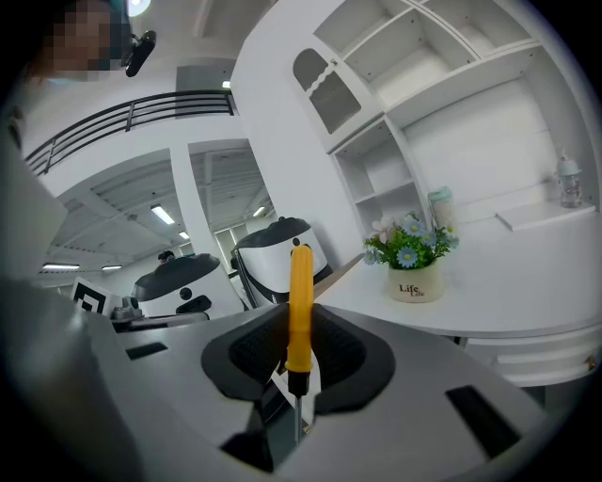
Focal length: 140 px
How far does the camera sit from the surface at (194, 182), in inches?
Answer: Roughly 47.6 inches
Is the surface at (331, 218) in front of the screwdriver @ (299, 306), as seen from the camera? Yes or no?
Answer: No
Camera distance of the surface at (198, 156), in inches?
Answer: Roughly 59.1 inches
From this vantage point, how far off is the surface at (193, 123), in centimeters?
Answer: Roughly 120.9 centimeters
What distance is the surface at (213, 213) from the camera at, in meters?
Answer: Roughly 3.702 meters
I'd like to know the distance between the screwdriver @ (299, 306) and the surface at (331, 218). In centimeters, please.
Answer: Roughly 97.7 centimeters
